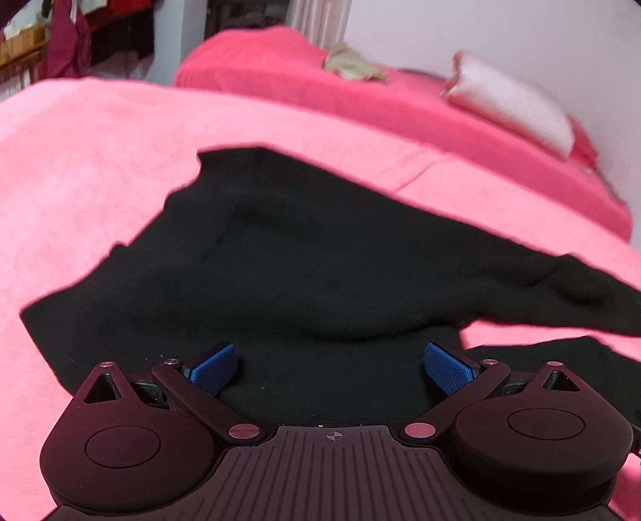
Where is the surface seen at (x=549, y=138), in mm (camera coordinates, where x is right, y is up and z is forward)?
(740, 456, 748)

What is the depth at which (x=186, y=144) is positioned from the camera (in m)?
0.314

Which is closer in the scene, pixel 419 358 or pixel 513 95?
pixel 419 358

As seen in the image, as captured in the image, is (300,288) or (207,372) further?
(300,288)

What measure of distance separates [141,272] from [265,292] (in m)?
0.083

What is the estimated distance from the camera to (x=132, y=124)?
324mm

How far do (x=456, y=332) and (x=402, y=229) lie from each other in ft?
0.349

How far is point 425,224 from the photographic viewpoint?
0.912 ft

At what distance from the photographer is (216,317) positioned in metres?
0.160

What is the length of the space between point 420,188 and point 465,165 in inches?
5.85

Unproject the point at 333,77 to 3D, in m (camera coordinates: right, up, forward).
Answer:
(0.003, 0.597, 0.781)

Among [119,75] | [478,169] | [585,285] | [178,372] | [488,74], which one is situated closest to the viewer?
[178,372]

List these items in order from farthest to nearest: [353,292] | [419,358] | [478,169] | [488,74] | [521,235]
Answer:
1. [488,74]
2. [478,169]
3. [521,235]
4. [353,292]
5. [419,358]

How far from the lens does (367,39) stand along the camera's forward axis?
113.7 centimetres

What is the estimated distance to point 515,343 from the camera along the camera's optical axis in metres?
0.214

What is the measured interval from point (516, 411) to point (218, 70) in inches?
41.33

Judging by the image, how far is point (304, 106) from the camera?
78.9 centimetres

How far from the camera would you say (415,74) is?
3.766ft

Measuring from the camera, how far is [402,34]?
107.7cm

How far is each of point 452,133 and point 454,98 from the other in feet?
0.577

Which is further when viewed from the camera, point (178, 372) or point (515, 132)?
point (515, 132)

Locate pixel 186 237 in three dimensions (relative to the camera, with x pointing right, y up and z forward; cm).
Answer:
(-11.3, 2.7, 21.1)

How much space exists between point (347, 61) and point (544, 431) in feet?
3.740
